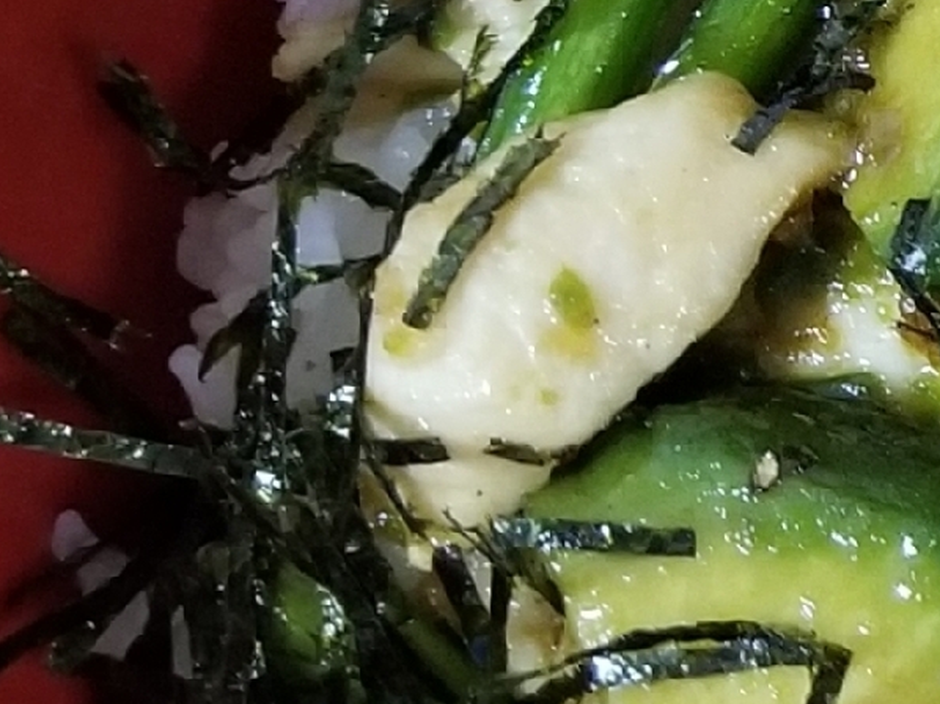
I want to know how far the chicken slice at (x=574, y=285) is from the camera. Looks like 24.4 cm.
